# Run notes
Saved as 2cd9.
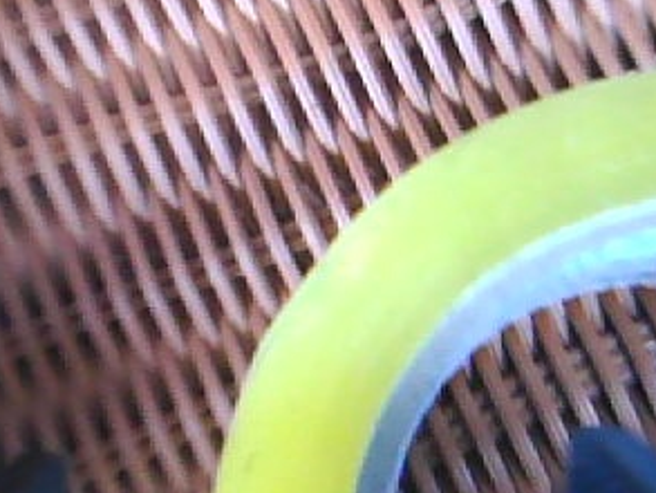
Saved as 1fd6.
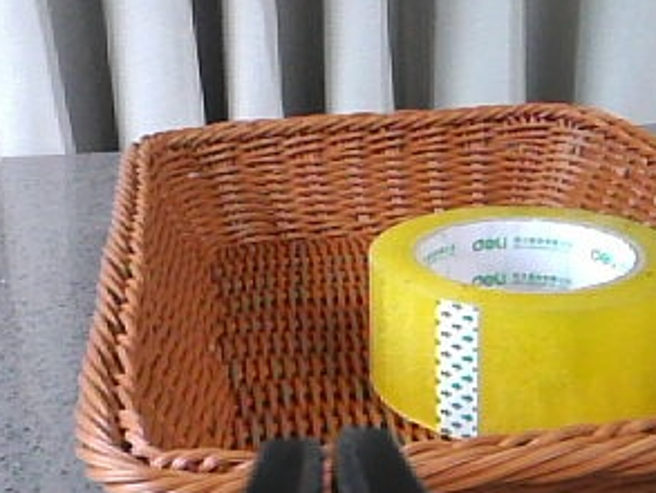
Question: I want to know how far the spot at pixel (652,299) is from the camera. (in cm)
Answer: 34.2

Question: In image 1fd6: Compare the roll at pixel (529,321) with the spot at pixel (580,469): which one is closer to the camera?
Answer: spot at pixel (580,469)

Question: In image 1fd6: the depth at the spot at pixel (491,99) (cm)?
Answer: 77.5

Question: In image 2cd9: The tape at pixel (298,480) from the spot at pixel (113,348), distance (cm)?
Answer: 6.6

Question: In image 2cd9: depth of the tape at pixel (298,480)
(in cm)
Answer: 13.0

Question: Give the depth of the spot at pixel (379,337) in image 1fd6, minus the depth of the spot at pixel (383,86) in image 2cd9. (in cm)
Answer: 19.2

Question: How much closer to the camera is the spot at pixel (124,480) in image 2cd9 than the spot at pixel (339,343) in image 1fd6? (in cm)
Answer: 25.0

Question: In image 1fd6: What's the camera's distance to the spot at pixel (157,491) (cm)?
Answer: 23.8

